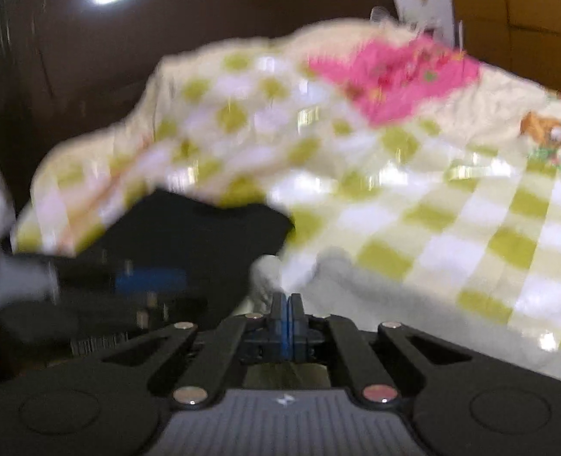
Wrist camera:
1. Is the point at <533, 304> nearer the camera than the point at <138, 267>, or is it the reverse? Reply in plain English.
The point at <533, 304> sits closer.
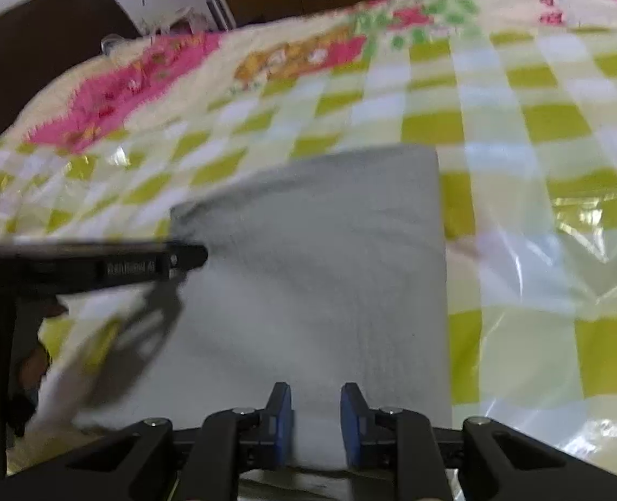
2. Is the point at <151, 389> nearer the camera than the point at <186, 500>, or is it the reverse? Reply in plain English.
The point at <186, 500> sits closer.
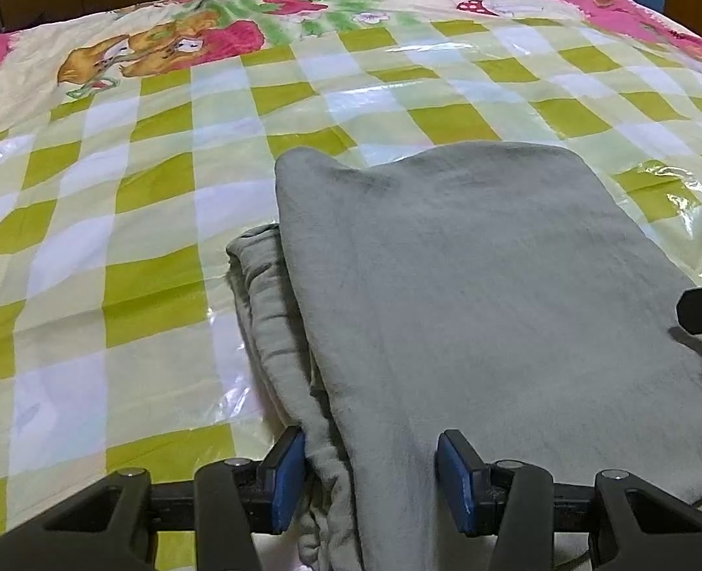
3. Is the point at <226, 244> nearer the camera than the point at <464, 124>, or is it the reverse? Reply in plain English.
The point at <226, 244> sits closer.
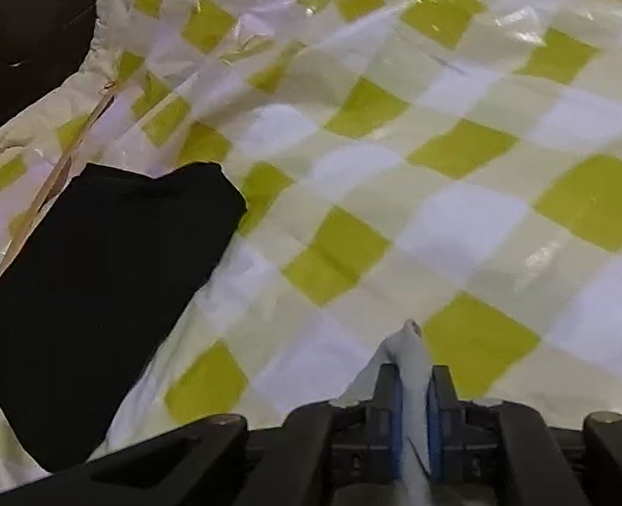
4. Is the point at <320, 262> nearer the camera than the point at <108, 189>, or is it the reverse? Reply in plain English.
The point at <320, 262> sits closer.
